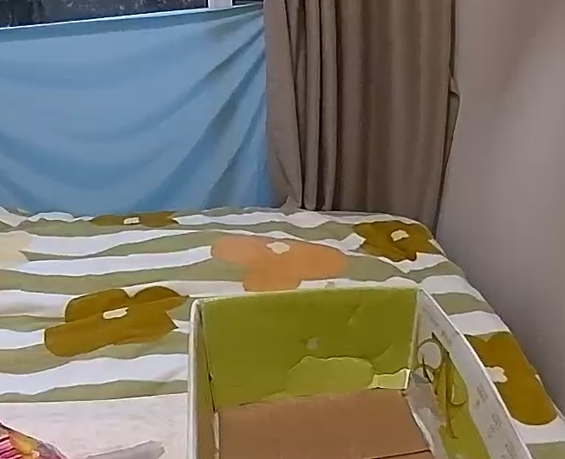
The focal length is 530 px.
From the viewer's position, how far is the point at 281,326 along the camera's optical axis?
52.6 cm

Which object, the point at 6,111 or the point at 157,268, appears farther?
the point at 6,111

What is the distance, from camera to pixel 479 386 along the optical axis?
1.343 ft

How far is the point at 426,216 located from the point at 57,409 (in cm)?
150.8

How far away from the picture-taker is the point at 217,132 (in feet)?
5.61

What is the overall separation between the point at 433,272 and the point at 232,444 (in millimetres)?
914

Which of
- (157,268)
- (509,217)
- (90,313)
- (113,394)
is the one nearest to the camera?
(113,394)

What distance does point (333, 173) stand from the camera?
1731mm

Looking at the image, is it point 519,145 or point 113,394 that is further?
point 519,145

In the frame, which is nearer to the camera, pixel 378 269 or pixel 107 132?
pixel 378 269

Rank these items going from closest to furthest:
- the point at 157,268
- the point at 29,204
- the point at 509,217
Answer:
1. the point at 157,268
2. the point at 509,217
3. the point at 29,204

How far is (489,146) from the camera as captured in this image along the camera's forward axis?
150.4 centimetres

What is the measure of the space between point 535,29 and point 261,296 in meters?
1.18

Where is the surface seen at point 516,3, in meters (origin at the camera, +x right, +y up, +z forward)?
(0.665, 0.649, 1.289)

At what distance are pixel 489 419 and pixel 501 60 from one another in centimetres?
129.7

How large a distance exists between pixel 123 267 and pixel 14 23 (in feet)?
2.98

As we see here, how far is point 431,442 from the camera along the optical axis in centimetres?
48.7

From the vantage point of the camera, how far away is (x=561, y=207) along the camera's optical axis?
1.20 metres

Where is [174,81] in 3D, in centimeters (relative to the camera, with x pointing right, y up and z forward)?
(-31.5, 47.1, 161.1)

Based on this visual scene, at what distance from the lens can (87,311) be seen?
1.02 m

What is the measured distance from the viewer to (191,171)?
1.74m

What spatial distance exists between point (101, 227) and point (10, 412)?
0.90 meters

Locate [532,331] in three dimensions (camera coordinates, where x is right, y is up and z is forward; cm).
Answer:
(66.8, -22.6, 128.5)
